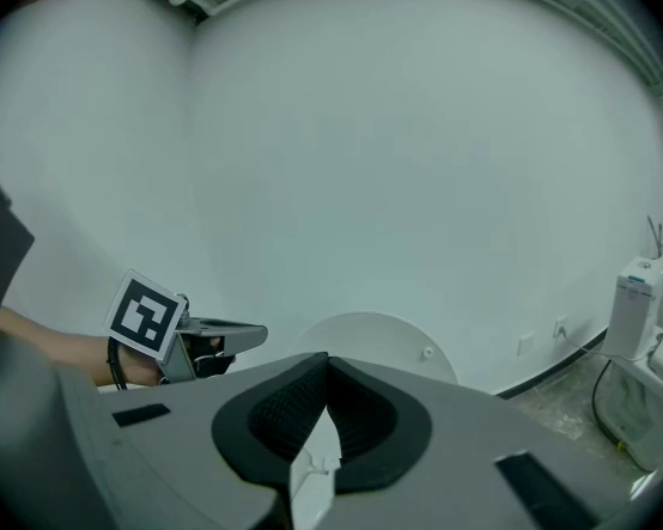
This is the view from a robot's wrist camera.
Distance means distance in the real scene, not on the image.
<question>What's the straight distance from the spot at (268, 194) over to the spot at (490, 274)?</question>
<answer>0.814 m</answer>
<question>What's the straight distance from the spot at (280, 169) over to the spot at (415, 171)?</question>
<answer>0.444 m</answer>
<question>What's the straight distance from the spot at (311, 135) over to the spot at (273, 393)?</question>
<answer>0.675 m</answer>
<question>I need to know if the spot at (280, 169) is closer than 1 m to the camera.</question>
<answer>yes</answer>
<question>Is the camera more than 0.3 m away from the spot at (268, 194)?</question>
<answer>yes</answer>
